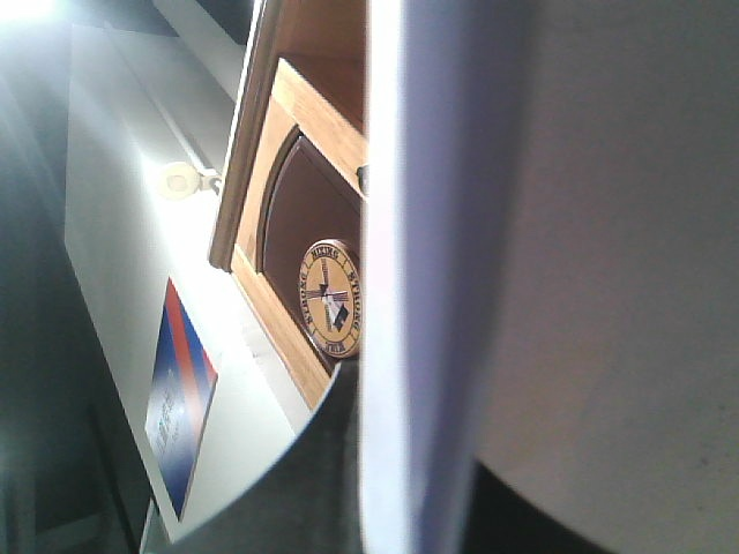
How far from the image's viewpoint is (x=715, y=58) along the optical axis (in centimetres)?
30.0

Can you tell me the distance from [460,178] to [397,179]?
0.029 m

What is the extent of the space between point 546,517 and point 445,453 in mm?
19

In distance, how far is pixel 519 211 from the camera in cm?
31.6

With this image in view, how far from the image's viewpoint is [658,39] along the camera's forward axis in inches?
11.40

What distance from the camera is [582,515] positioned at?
0.333 metres

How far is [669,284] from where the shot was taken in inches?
12.75

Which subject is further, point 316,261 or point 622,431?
point 316,261

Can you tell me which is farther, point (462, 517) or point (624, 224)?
point (624, 224)

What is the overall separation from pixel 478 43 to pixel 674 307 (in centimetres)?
29.4

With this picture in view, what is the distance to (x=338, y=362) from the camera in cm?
75.2

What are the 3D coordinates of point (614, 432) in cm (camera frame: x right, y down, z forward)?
(14.2, 10.4, 33.6)

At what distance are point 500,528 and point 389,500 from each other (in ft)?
0.097

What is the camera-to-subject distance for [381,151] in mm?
66

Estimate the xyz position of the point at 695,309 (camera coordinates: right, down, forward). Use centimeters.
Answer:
(18.7, 3.2, 33.4)

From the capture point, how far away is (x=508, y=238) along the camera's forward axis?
0.320 m

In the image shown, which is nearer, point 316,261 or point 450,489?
point 450,489
